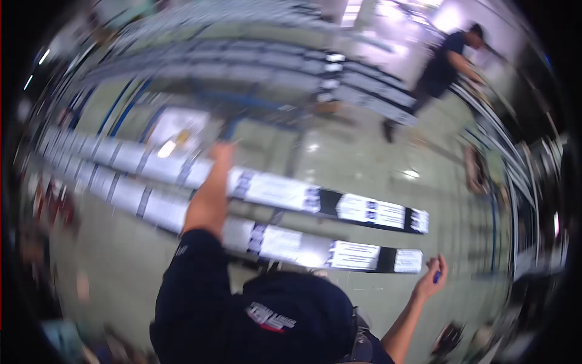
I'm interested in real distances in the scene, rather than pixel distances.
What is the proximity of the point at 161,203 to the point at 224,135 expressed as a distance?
43.4cm

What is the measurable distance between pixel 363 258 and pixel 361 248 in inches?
1.54

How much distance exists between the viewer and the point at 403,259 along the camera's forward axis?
0.625 metres

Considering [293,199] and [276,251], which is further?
[293,199]

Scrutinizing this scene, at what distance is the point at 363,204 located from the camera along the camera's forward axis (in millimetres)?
691

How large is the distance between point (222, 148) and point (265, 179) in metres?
0.193

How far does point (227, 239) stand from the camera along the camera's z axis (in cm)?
58.4

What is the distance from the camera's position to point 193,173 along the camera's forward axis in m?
0.662

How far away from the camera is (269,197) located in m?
0.659

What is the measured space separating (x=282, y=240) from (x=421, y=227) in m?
0.618

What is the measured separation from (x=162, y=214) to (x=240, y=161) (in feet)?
2.978

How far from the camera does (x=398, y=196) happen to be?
169.7cm

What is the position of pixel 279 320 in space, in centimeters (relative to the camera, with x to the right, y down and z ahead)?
(-1.4, 18.0, 20.2)

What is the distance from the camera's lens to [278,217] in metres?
0.691

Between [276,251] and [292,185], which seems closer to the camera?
[276,251]

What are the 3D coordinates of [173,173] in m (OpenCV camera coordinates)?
(-0.456, -0.049, 0.628)

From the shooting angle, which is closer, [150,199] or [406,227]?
[150,199]

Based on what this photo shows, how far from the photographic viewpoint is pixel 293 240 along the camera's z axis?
24.31 inches

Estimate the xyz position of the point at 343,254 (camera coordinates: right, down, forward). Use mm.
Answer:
(191, 246, 619)

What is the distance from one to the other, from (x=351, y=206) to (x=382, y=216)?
14.5cm

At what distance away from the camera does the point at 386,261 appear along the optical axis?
62.6 cm
